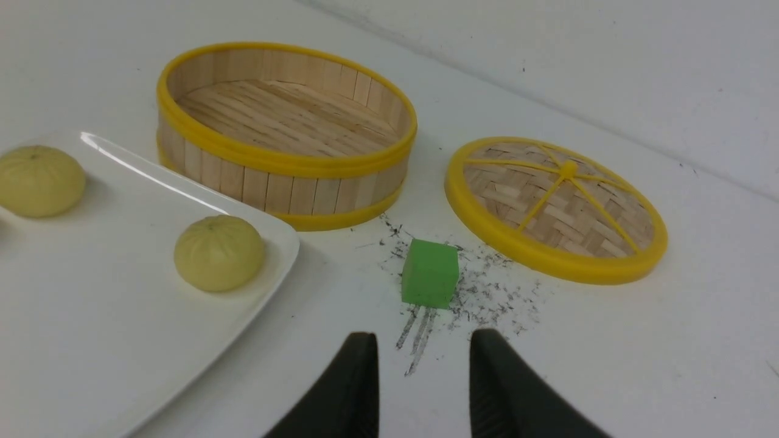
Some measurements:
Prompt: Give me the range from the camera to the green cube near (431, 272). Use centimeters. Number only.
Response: 38.9

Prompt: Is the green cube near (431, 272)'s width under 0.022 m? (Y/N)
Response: N

